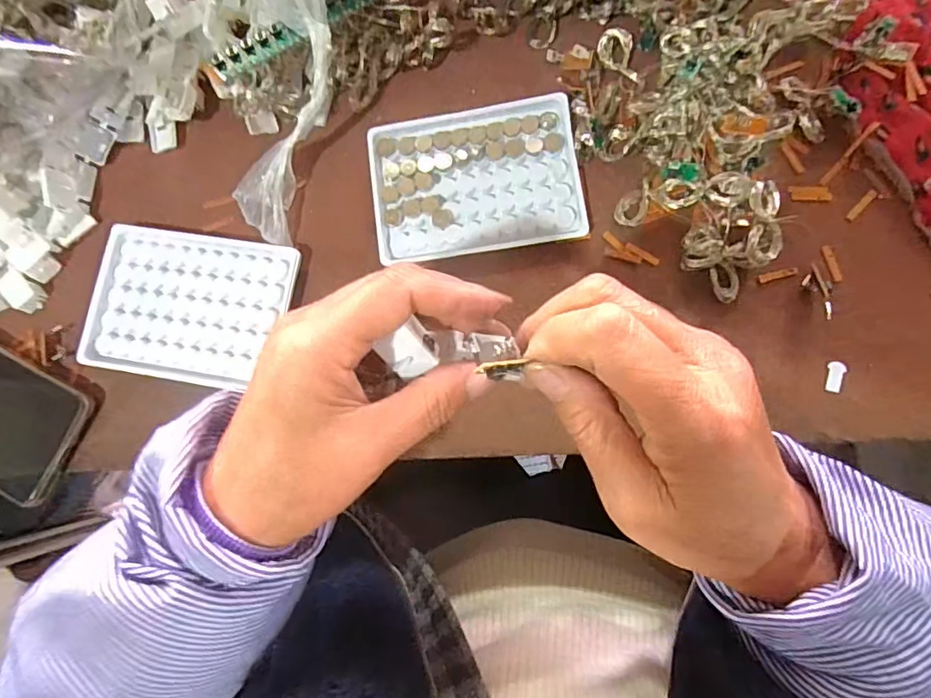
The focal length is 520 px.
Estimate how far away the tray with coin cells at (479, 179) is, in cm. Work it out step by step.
Opposite edges: (372, 198), (577, 163)
Real span ≈ 13.2 cm
Apparent span = √((577 - 372)² + (198 - 163)²) = 208 px
Distance = focal length · real span / apparent span = 520 · 13.2 / 208 = 33.0 cm
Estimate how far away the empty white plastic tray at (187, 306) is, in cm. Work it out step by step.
Opposite edges: (97, 275), (289, 307)
Real span ≈ 12.7 cm
Apparent span = √((289 - 97)² + (307 - 275)²) = 195 px
Distance = focal length · real span / apparent span = 520 · 12.7 / 195 = 33.9 cm
